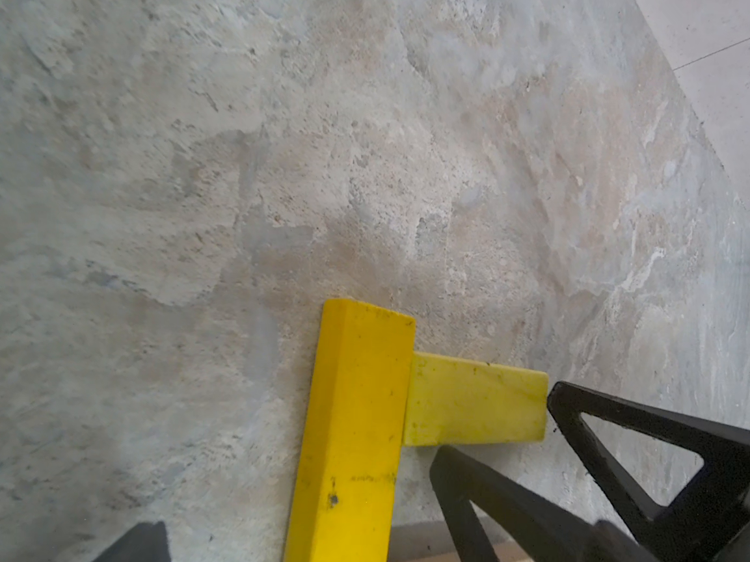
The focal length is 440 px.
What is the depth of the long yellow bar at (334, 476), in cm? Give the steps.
Real span ≈ 3.0 cm
Edge pixels: (298, 471), (394, 485)
Span in pixels = sqrt((394 - 298)^2 + (485 - 471)^2) = 97 px
Depth = focal length * real span / span in pixels = 440 * 3.0 / 97 = 13.6 cm
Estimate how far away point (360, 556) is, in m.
0.126
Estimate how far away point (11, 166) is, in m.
0.090
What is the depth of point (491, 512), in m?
0.123
